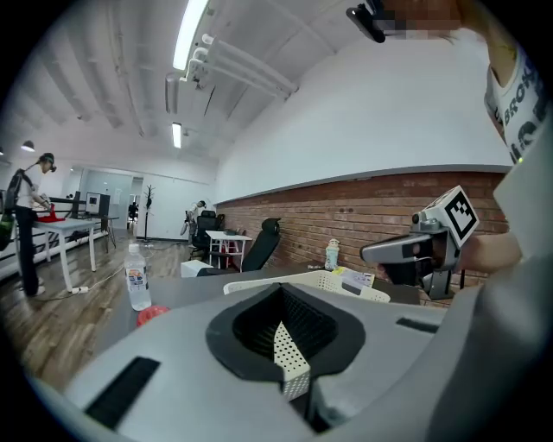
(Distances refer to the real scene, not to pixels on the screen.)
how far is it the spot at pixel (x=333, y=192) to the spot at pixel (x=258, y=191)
103 centimeters.
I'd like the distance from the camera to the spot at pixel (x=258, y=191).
175 centimeters.
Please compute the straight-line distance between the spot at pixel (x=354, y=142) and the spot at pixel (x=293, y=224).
92 centimeters.
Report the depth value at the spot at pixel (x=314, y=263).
100 centimeters.
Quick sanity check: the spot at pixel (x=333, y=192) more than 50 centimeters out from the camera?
Yes.
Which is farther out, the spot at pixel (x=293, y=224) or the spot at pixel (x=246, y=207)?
The spot at pixel (x=246, y=207).
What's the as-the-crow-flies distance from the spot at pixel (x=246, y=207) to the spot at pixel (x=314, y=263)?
167 centimeters.
